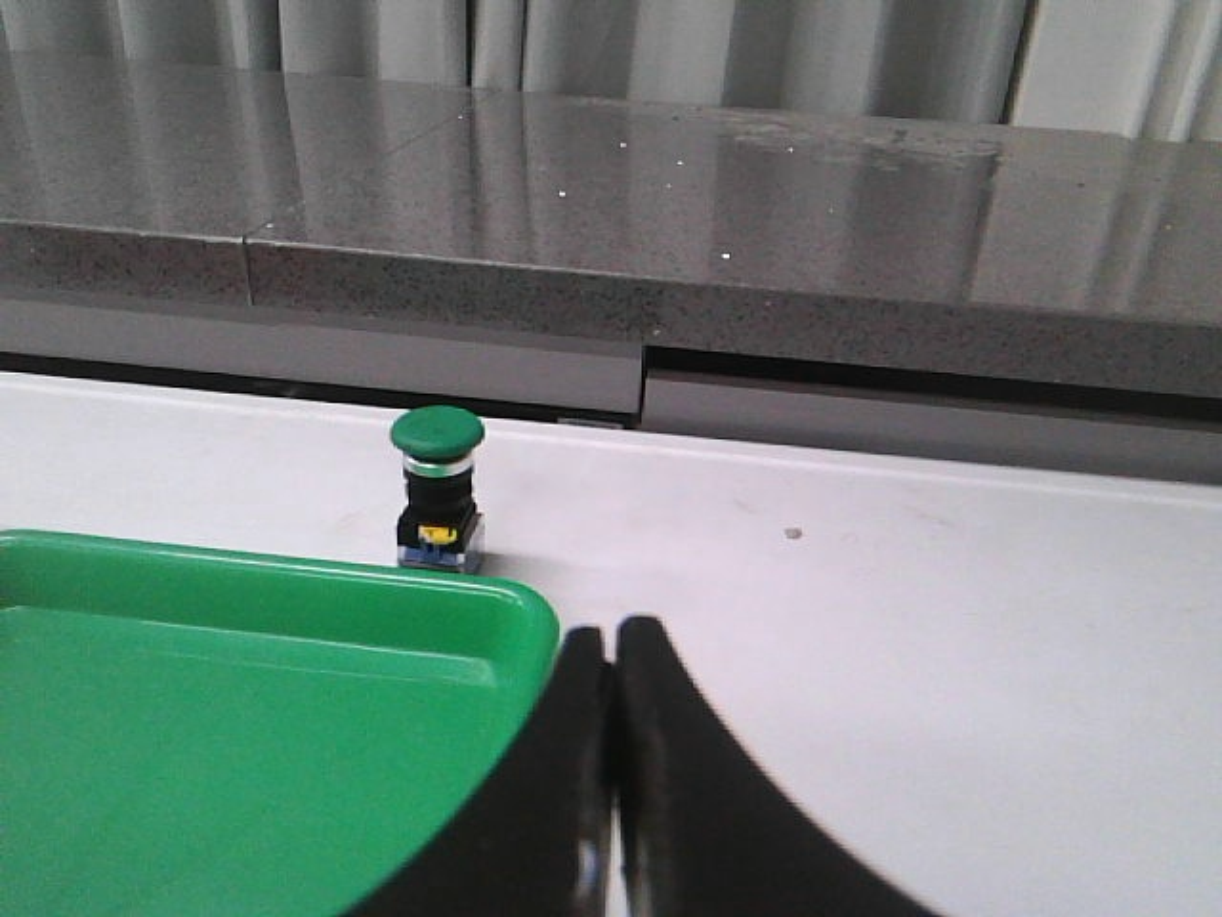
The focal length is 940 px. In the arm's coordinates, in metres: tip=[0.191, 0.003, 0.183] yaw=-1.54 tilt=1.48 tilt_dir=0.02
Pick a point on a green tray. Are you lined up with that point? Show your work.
Green tray: pixel (239, 734)
Going straight down, the gripper lands: below the picture
Gap right in the picture ≈ -0.123 m
Gap up in the picture ≈ 0.163 m
Picture right, in the arm's axes = (cos(yaw), sin(yaw)) = (cos(-1.54), sin(-1.54)) = (0.031, -1.000)
Picture up, in the arm's axes = (-sin(yaw), cos(yaw)) = (1.000, 0.031)
Move = gap right × picture right + gap up × picture up = -0.123 × (0.031, -1.000) + 0.163 × (1.000, 0.031) = (0.159, 0.128) m
Target = tip + move = (0.191, 0.003) + (0.159, 0.128) = (0.350, 0.131) m
Length of the move = √(0.159² + 0.128²) = 0.204 m
Lined up (within 0.02 m)? 0.204 ≥ 0.02, so no
